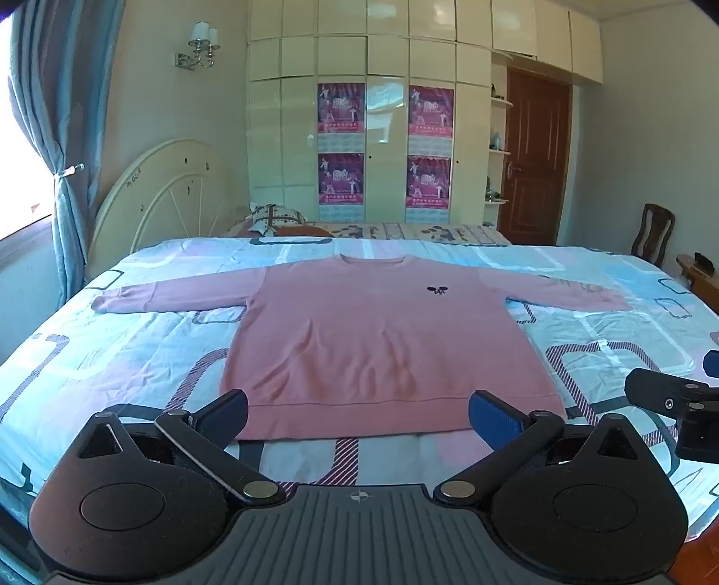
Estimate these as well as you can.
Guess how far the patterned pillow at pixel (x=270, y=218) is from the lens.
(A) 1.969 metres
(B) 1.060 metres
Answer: A
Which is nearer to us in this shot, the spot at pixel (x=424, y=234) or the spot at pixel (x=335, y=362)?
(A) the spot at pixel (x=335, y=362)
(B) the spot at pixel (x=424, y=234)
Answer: A
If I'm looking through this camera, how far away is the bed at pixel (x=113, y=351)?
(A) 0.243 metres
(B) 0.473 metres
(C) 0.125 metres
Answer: B
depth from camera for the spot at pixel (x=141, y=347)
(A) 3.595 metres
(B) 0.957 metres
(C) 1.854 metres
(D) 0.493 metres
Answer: D
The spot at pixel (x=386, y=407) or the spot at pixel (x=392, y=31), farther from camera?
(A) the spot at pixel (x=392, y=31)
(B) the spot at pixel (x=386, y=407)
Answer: A
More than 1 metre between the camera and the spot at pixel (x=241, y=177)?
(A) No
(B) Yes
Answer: B
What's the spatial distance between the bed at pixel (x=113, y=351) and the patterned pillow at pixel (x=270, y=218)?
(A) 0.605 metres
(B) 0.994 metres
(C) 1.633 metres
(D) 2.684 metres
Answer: C
